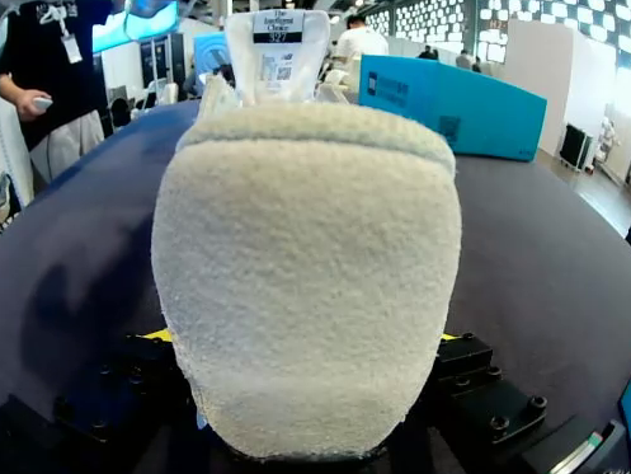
Work out how far point (112, 342) is from the camera's viewpoint. I need it in millimetres. Digits only.
117

Need depth of point (94, 234) from the camera. I need it in millimetres. Digits only.
193

Point (343, 372) from point (356, 89), distance in millimetres? Digits only.
2592

How far is it from point (399, 20) over to point (500, 353) in millimetres? Digits only.
7827

how far is point (112, 342) from point (219, 64) in real life
I need it in millimetres. Digits only.
2835

Please report the distance between the lens and point (399, 20). I need it in millimetres. Digits only.
5058

Point (343, 372) is how far from the camera in millimetres? Digits only.
53

I need to know which is nearer the camera, point (356, 89) or point (500, 353).
point (500, 353)

